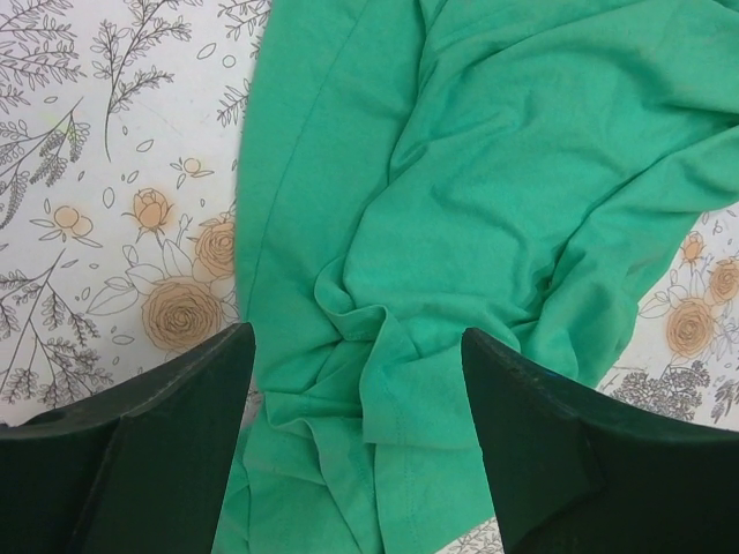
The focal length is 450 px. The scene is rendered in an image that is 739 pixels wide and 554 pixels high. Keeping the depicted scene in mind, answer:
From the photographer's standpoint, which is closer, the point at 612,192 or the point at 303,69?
the point at 303,69

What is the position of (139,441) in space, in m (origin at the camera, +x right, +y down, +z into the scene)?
(-0.037, 0.027, 0.074)

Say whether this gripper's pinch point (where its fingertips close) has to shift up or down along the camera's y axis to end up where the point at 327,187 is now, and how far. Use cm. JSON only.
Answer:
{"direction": "up", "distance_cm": 6.6}

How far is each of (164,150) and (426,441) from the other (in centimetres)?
18.9

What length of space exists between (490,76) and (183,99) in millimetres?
154

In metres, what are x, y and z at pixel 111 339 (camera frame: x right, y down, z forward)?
(-0.125, 0.029, 0.225)

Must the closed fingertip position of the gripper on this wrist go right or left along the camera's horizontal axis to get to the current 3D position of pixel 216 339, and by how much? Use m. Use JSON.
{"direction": "left", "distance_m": 0.039}

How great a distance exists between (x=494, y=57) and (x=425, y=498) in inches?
8.99

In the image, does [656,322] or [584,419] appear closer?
[584,419]

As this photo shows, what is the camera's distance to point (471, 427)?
0.215m

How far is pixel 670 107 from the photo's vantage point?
257 millimetres

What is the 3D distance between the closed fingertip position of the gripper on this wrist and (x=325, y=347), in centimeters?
8.8

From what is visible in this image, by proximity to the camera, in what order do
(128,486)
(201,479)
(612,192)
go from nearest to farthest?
(128,486) → (201,479) → (612,192)

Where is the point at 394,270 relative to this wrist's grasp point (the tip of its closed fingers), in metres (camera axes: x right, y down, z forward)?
(0.019, -0.023, 0.082)

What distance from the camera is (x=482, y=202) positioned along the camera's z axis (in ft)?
0.773

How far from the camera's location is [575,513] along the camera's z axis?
72mm

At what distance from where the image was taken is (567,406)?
82mm

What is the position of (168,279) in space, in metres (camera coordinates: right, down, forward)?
(-0.097, -0.001, 0.228)

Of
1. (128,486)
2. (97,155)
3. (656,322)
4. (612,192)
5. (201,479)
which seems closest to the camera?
(128,486)

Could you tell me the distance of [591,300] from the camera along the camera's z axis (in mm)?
234

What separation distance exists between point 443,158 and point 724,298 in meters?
0.236

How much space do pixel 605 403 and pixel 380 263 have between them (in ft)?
0.508

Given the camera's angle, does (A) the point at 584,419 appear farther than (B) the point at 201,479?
No

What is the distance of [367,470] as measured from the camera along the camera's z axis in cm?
22.7

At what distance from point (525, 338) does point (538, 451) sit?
167mm

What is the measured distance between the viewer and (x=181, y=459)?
0.092m

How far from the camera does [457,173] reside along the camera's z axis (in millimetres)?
234
